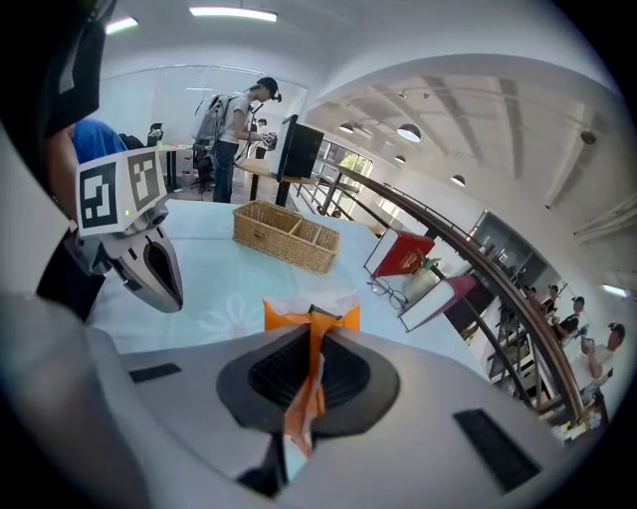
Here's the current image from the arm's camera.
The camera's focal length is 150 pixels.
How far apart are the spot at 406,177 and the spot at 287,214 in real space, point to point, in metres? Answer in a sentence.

The straight-line distance between the spot at 406,177 and the spot at 287,214 is 6.54 meters.

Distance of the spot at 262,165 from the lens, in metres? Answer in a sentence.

The camera sees the spot at 262,165 at a depth of 1.43 meters.

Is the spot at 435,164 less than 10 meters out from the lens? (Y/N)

Y

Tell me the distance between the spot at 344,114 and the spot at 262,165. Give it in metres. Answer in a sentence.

A straight line from the spot at 344,114 to the spot at 262,165 would be 4.21 meters long.

